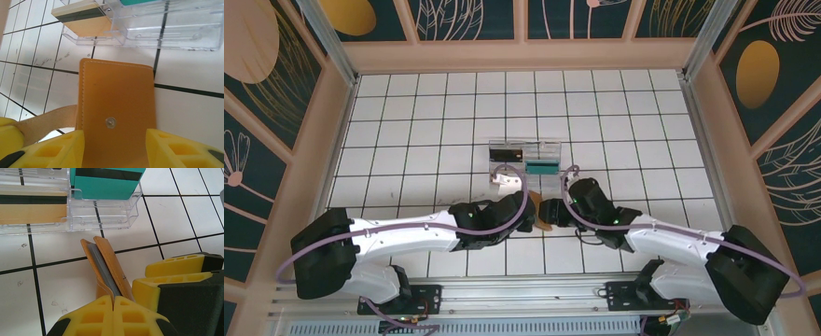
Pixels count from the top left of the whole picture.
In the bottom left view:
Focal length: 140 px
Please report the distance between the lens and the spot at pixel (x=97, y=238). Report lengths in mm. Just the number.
139
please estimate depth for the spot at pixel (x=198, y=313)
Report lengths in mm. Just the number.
83
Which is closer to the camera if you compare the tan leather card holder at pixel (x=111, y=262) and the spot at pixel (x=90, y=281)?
tan leather card holder at pixel (x=111, y=262)
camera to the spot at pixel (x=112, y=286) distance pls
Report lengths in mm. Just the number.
129
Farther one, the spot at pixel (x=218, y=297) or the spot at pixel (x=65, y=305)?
spot at pixel (x=65, y=305)
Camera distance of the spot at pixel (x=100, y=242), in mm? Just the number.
141
